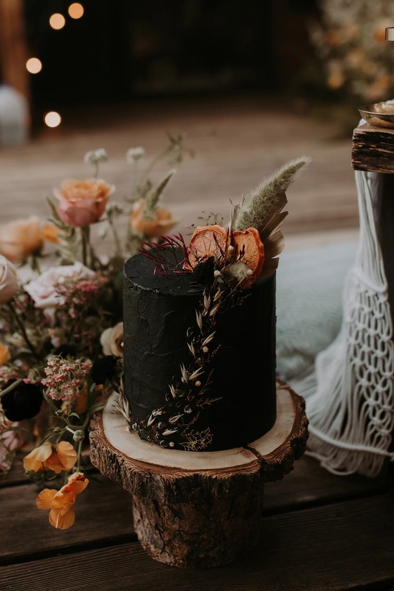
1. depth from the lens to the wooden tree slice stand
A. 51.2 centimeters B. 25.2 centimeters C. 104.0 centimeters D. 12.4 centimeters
C.
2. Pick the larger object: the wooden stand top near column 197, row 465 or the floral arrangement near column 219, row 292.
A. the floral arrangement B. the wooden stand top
A.
